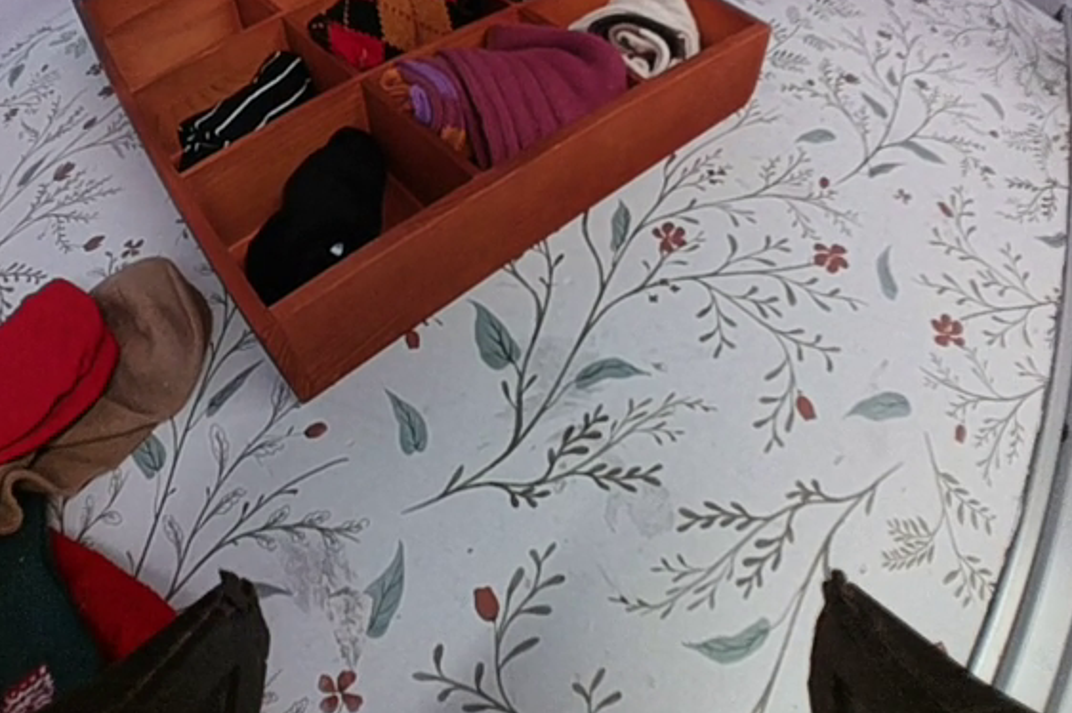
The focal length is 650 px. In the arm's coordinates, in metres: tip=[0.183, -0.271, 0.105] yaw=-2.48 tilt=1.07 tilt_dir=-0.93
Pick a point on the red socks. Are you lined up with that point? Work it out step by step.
Red socks: pixel (4, 403)
Where the gripper would land if lowered vertically: (525, 664)
Error right in the picture ≈ -0.195 m
Error up in the picture ≈ 0.064 m
Picture right, in the arm's axes = (cos(yaw), sin(yaw)) = (cos(-2.48), sin(-2.48)) = (-0.789, -0.614)
Picture up, in the arm's axes = (-sin(yaw), cos(yaw)) = (0.614, -0.789)
Move = error right * picture right + error up * picture up = -0.195 * (-0.789, -0.614) + 0.064 * (0.614, -0.789) = (0.193, 0.069) m
New position = tip + move = (0.183, -0.271) + (0.193, 0.069) = (0.376, -0.202) m
Distance to move = sqrt(0.193^2 + 0.069^2) = 0.205 m
Lined up (within 0.02 m)? 0.205 >= 0.02, so no
